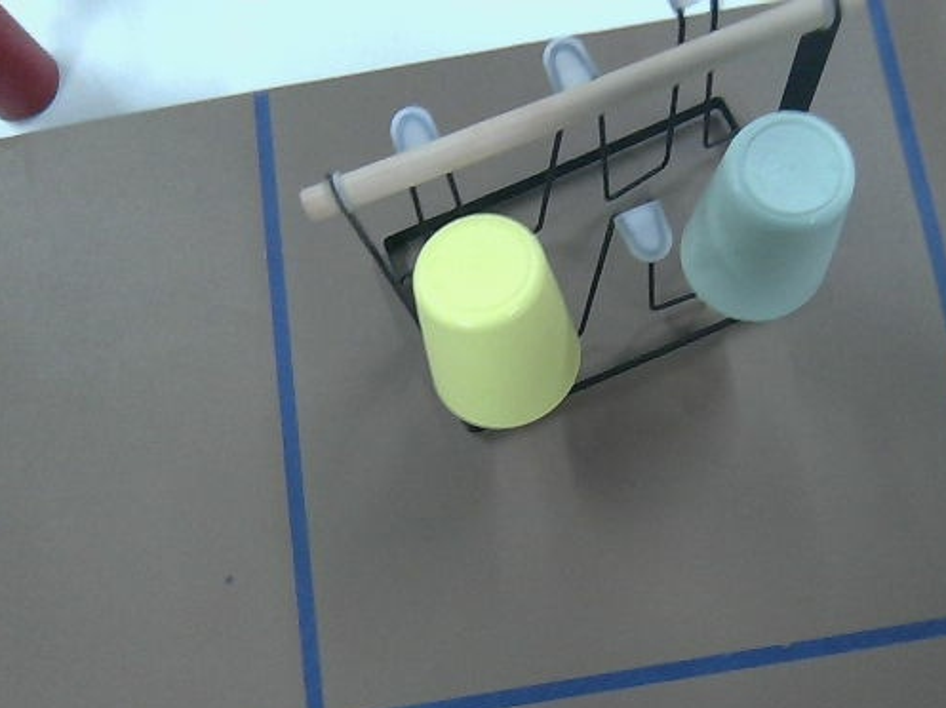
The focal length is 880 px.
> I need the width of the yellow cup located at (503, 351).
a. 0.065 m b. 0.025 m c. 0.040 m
a.
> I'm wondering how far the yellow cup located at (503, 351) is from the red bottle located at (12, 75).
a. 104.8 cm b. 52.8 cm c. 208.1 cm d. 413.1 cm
b.
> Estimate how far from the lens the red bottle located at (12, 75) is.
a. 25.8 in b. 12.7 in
a.
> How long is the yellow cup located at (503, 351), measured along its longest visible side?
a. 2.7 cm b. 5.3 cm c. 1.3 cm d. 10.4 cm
d.
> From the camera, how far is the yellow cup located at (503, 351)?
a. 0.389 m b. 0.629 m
a.
